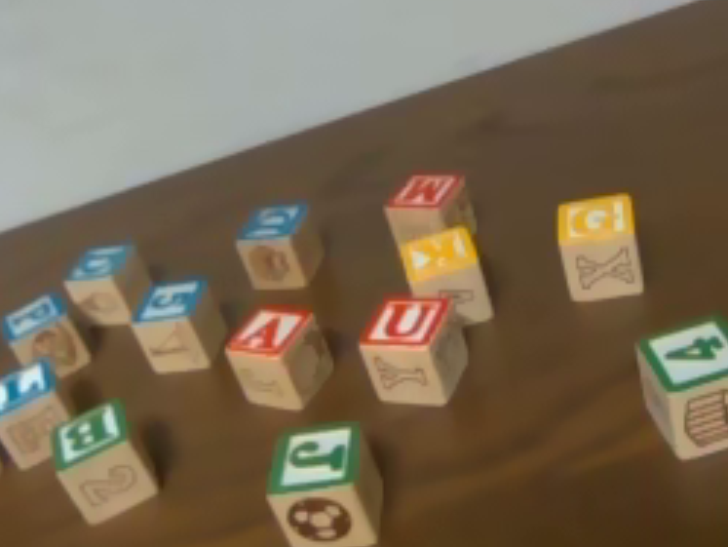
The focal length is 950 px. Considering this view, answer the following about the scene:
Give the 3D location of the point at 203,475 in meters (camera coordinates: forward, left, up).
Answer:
(0.377, 0.064, -0.080)

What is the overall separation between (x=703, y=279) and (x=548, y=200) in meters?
0.102

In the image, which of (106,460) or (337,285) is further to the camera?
(337,285)

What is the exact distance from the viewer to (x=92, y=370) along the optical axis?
0.462 m

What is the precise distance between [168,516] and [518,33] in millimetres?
390

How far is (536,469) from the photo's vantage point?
0.330m

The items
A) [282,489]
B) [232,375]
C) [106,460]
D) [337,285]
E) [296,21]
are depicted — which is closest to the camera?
[282,489]

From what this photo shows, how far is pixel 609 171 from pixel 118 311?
0.258 meters

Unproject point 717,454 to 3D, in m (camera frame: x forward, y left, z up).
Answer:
(0.312, -0.115, -0.059)

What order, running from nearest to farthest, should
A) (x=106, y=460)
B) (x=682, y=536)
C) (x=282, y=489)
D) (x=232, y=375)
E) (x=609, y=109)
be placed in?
1. (x=682, y=536)
2. (x=282, y=489)
3. (x=106, y=460)
4. (x=232, y=375)
5. (x=609, y=109)

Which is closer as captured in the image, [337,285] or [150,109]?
[337,285]

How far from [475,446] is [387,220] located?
0.582 ft

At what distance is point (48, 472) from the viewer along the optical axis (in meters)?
0.408

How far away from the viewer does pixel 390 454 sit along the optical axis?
14.02 inches

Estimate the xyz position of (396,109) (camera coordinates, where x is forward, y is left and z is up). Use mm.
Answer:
(611, -21, 106)

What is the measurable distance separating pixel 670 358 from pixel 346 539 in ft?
0.405

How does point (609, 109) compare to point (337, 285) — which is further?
point (609, 109)

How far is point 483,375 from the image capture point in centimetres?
37.8

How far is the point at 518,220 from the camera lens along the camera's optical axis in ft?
1.511

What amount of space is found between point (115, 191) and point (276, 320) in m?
0.281

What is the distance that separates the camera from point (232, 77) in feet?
1.978

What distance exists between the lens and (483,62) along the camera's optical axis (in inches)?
24.27

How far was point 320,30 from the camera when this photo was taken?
59.4 centimetres
